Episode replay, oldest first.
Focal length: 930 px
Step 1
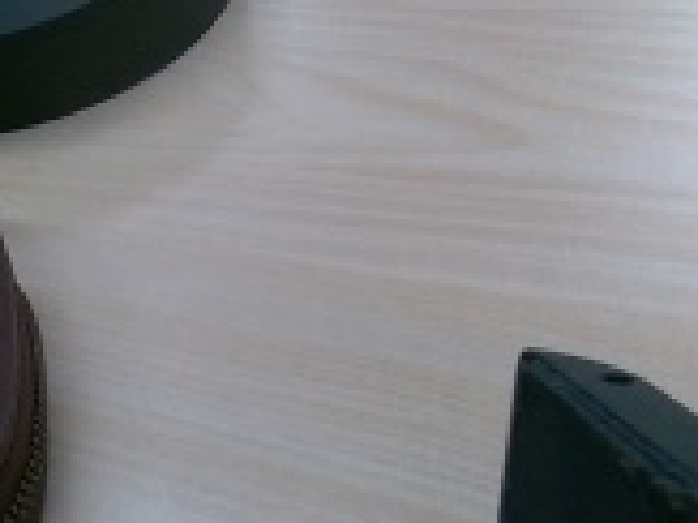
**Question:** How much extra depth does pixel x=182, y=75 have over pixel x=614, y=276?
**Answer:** 5.9 centimeters

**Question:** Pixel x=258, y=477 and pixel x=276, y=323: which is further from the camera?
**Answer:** pixel x=276, y=323

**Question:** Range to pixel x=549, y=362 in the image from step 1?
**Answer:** 9.7 centimeters

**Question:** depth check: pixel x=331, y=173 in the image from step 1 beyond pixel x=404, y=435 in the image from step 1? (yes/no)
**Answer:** yes

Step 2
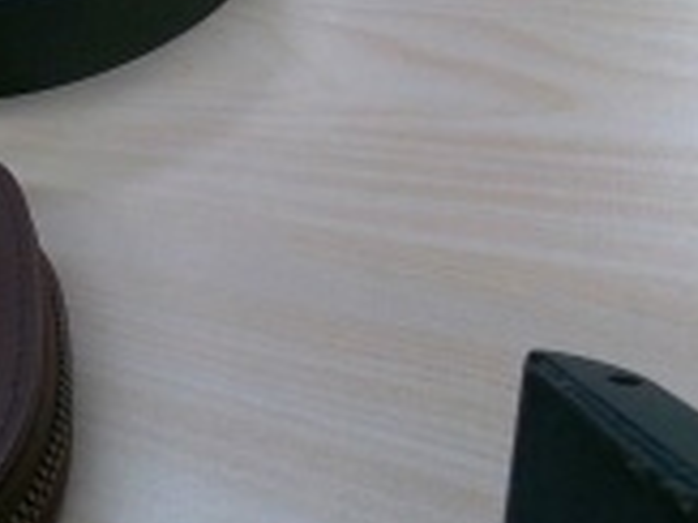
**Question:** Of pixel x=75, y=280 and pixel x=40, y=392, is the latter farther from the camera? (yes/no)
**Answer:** no

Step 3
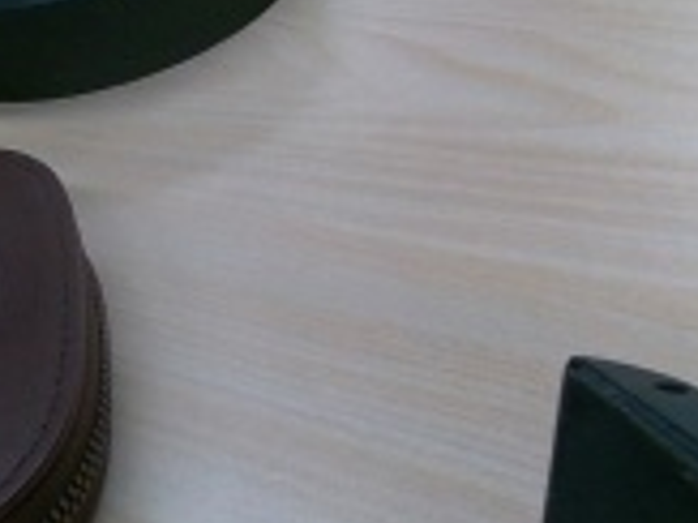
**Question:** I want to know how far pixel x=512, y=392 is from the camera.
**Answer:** 18.3 centimeters

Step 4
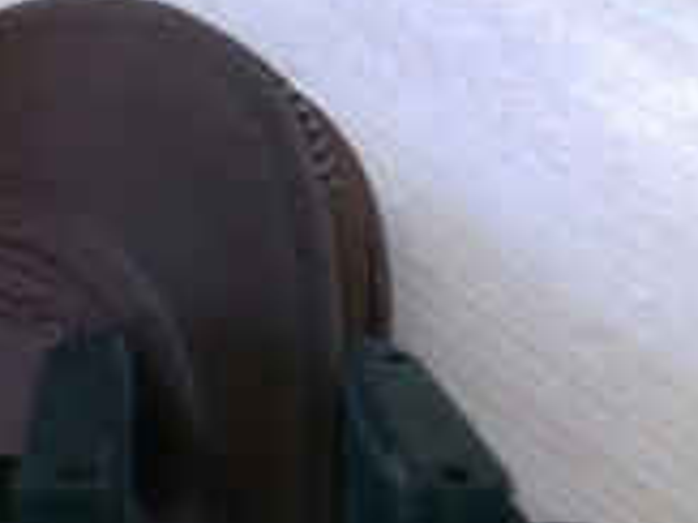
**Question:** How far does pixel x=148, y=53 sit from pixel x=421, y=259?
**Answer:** 4.9 centimeters

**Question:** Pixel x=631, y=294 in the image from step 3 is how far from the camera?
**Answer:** 19.8 centimeters

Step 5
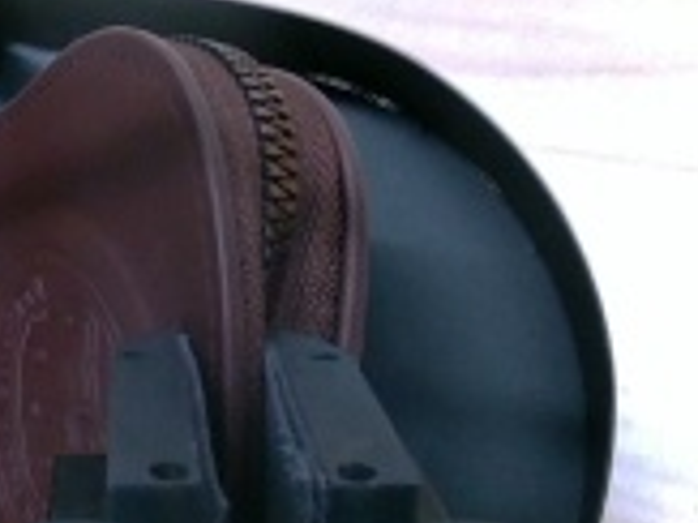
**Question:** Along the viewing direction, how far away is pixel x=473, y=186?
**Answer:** 18.3 centimeters

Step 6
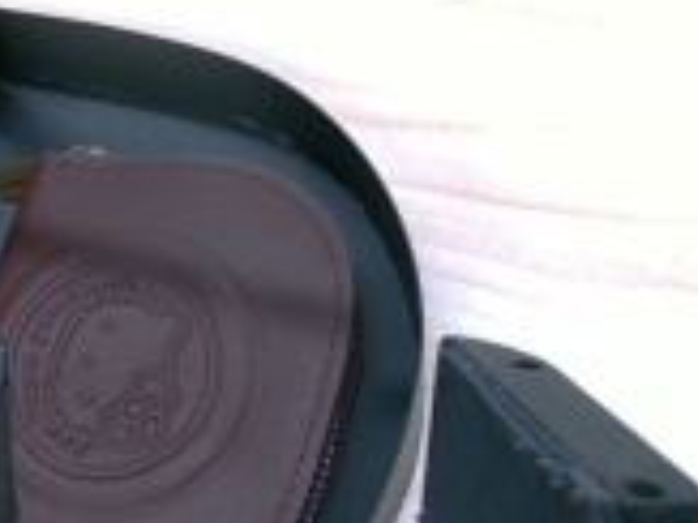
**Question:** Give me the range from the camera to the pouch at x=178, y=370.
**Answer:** 18.4 centimeters

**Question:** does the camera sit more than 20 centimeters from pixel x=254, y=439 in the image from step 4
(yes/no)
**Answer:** no

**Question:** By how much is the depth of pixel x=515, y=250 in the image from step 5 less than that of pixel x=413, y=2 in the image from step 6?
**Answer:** 6.8 centimeters

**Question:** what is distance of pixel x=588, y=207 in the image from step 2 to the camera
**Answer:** 20.9 centimeters

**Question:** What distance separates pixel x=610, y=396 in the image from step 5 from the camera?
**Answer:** 16.4 centimeters

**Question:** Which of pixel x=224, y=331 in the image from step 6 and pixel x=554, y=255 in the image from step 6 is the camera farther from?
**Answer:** pixel x=554, y=255 in the image from step 6

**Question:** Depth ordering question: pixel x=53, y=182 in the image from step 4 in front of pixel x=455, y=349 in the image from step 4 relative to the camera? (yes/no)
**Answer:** yes

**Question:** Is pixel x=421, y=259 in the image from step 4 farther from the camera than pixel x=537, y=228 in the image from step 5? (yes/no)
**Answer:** no

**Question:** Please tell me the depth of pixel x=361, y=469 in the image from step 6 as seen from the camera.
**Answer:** 20.0 centimeters

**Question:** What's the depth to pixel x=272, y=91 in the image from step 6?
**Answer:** 21.3 centimeters

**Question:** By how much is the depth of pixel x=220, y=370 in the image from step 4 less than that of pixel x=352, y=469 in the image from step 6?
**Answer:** 9.8 centimeters

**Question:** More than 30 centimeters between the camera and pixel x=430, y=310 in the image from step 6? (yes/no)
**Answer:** no

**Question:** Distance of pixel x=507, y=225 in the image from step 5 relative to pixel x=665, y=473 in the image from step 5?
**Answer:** 5.1 centimeters

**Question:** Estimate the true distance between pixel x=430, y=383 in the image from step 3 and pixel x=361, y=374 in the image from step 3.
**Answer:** 1.3 centimeters

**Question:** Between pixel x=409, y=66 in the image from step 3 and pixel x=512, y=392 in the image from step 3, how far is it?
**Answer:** 10.3 centimeters

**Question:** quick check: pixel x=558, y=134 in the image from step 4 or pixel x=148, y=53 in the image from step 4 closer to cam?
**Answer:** pixel x=148, y=53 in the image from step 4

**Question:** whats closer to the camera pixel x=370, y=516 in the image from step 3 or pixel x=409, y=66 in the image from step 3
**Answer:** pixel x=370, y=516 in the image from step 3

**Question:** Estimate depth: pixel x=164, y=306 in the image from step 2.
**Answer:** 19.6 centimeters

